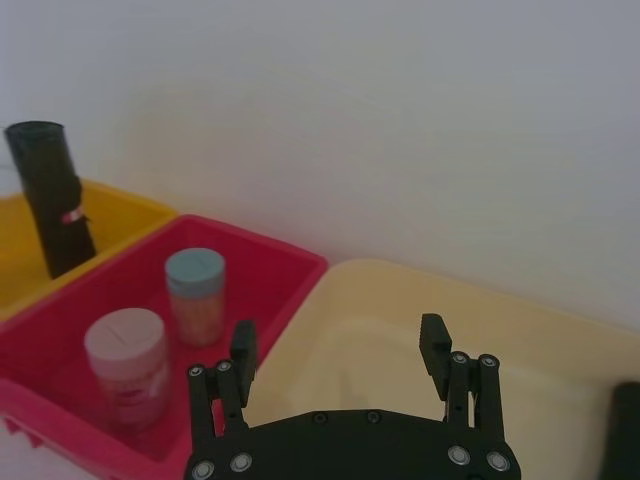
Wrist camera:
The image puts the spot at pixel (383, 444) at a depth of one hundred three millimetres.
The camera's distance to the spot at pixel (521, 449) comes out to three hundred twenty-five millimetres.
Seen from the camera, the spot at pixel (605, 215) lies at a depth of three hundred forty-three millimetres.
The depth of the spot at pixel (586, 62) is two hundred ninety-five millimetres.
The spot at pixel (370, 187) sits four hundred seven millimetres from the camera.
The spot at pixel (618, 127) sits three hundred seven millimetres from the camera.
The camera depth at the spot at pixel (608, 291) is three hundred seventy-three millimetres.
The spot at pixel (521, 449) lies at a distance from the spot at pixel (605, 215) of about two hundred fifteen millimetres.
